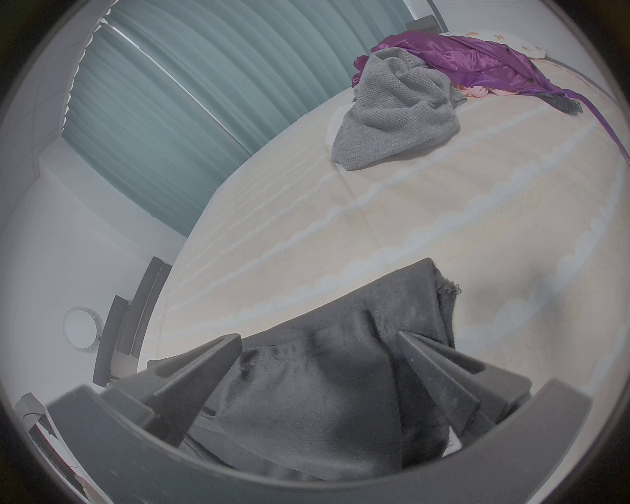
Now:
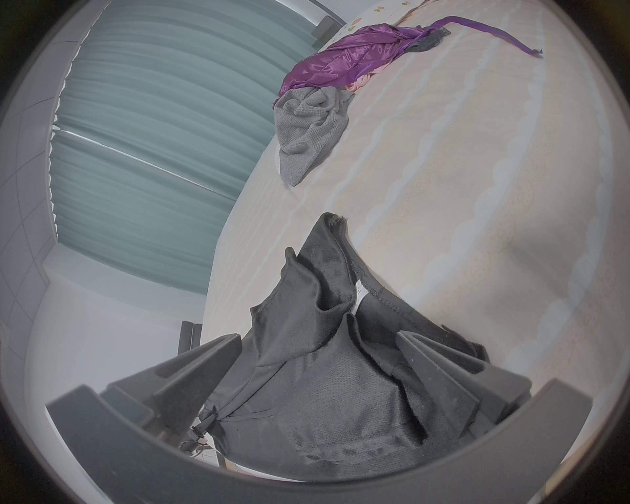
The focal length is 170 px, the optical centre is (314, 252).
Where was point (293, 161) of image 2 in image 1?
[365, 135]
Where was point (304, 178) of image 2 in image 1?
[371, 167]
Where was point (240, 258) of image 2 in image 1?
[233, 227]
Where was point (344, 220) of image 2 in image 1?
[456, 290]
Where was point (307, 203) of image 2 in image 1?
[374, 209]
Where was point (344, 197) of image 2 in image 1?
[458, 243]
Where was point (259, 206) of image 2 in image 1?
[280, 172]
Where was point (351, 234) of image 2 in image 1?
[462, 326]
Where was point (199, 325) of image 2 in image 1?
[168, 266]
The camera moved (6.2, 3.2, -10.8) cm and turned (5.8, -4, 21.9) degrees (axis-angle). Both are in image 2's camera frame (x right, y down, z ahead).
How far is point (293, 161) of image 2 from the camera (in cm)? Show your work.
Match in image 1: (365, 135)
Lens distortion: too large to triangulate
Depth ≈ 30.0 cm
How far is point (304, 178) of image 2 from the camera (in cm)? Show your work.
Match in image 1: (371, 167)
Lens distortion: too large to triangulate
Depth ≈ 30.8 cm
